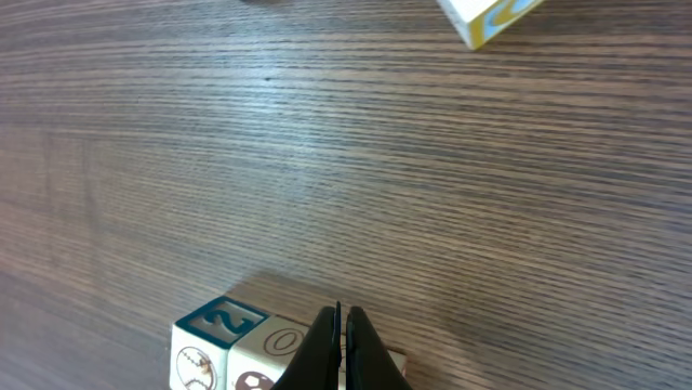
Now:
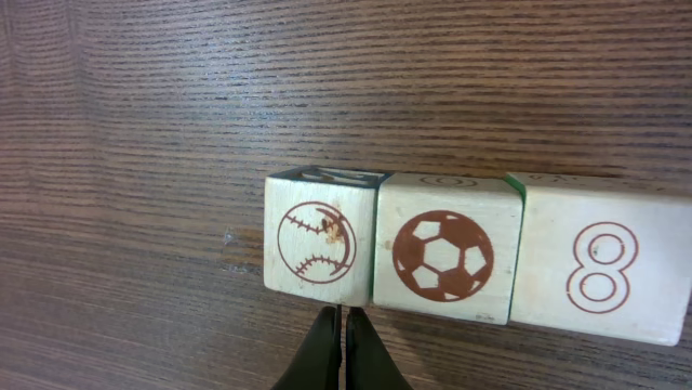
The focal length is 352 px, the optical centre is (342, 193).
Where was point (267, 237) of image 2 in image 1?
[172, 358]
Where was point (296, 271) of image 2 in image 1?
[185, 384]
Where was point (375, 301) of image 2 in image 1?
out of view
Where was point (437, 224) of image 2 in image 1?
[257, 380]
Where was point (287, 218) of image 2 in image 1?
[182, 352]
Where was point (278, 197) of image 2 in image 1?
[178, 338]
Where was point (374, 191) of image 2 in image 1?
[227, 351]
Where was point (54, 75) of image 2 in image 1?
[72, 194]
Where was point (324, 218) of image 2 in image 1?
[201, 359]
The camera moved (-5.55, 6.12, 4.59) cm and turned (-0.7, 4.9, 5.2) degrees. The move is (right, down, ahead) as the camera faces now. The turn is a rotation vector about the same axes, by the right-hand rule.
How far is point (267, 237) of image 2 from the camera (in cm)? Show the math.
In image 1: (172, 358)
Lens distortion: small
With the camera's turn undone = (172, 358) rotated by (0.7, -4.9, -5.2) degrees = (151, 377)
Parallax in y = 377 − 237 = 140 px
Pixels from centre = 377 − 193 = 184 px
Depth = (focal length × move down − pixels from centre × move ahead) / parallax = (352 × 6.12 − 184 × 4.59) / 140 = (2154.24 − 844.56) / 140 = 1309.68 / 140 = 9.4 cm
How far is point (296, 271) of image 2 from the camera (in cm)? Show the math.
In image 1: (185, 384)
Lens distortion: small
With the camera's turn undone = (185, 384) rotated by (0.7, -4.9, -5.2) degrees = (167, 401)
Parallax in y = 401 − 271 = 130 px
Pixels from centre = 401 − 193 = 208 px
Depth = (focal length × move down − pixels from centre × move ahead) / parallax = (352 × 6.12 − 208 × 4.59) / 130 = (2154.24 − 954.72) / 130 = 1199.52 / 130 = 9.2 cm
